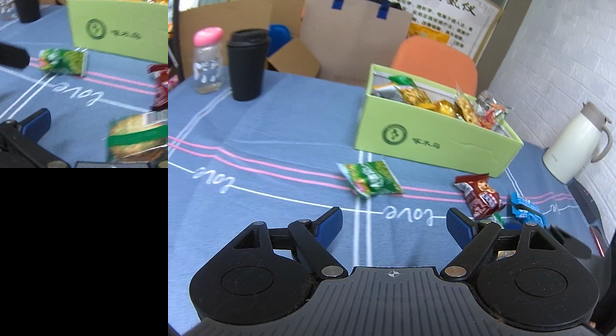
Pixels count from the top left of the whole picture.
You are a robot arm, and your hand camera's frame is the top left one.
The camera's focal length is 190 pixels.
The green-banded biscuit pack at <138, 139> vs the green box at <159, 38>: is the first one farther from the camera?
No
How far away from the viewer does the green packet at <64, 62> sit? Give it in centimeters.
~26.2 cm
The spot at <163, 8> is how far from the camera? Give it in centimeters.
~21.4 cm
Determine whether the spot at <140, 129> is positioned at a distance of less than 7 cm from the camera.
No
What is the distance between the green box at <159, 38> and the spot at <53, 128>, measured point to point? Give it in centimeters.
~18.2 cm
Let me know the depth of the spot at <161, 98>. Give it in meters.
~0.183 m
